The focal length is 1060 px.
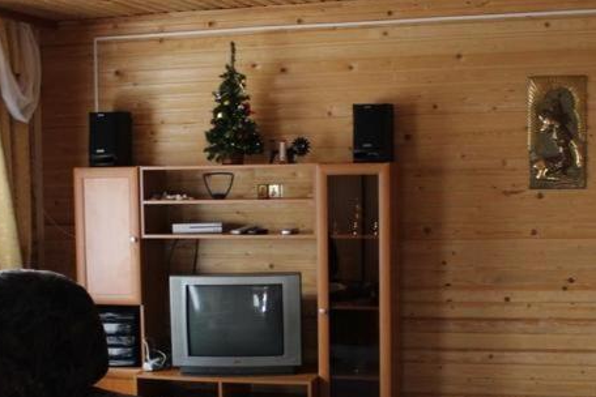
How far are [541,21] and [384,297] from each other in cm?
169

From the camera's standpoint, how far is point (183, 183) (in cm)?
626

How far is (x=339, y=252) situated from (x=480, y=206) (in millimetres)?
820

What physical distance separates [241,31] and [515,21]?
5.03 feet

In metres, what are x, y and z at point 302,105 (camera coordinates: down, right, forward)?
(-0.53, 0.02, 6.09)

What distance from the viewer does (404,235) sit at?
235 inches

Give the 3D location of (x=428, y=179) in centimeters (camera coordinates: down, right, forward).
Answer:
(-10, 72, 592)

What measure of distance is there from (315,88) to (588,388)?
7.38 feet

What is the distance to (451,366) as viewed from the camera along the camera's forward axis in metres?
5.93

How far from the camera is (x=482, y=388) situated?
589cm

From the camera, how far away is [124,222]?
19.6 ft

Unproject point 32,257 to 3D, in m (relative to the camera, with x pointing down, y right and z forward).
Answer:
(0.35, -1.59, 6.30)

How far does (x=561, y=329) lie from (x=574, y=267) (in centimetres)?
35

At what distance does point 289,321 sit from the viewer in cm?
571

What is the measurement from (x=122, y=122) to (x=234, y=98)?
0.72 metres

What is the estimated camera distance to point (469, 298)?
589cm

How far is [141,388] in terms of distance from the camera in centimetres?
588

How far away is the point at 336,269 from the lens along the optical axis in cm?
575
